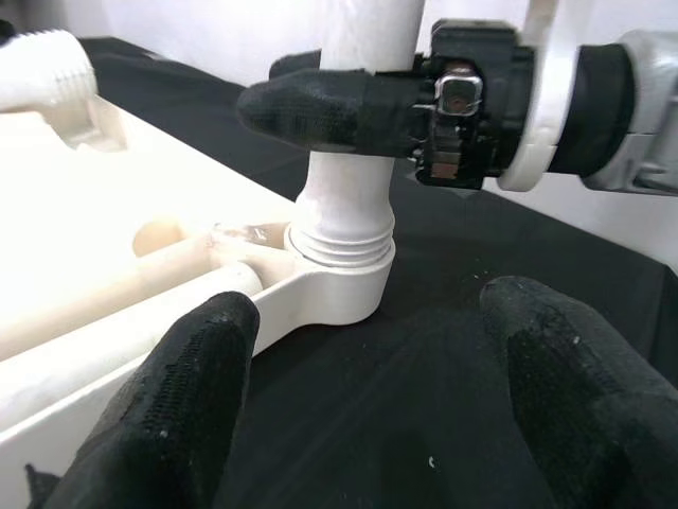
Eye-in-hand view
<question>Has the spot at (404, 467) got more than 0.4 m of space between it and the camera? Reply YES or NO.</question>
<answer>NO</answer>
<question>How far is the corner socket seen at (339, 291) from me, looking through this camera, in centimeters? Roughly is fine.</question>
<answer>21 cm</answer>
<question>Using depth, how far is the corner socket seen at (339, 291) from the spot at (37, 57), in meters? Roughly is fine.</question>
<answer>0.27 m</answer>
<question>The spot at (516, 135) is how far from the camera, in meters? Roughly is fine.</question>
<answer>0.14 m</answer>
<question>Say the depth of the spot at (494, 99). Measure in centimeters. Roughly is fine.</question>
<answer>13 cm</answer>
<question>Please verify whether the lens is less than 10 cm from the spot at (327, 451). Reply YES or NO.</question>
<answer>NO</answer>
